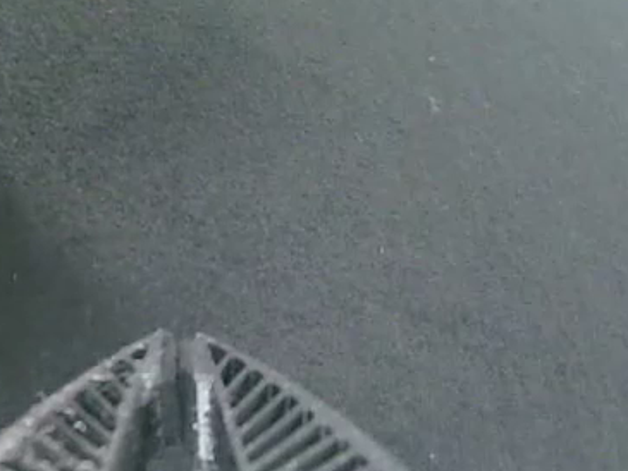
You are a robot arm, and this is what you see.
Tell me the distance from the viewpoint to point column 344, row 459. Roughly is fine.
The camera is 4in from point column 344, row 459.
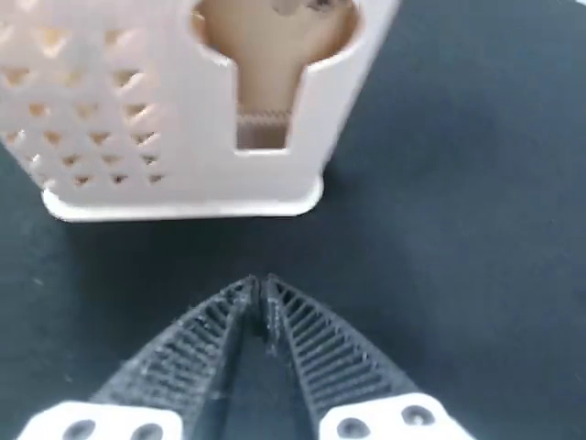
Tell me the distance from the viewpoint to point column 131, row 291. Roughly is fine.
The camera is 7in from point column 131, row 291.
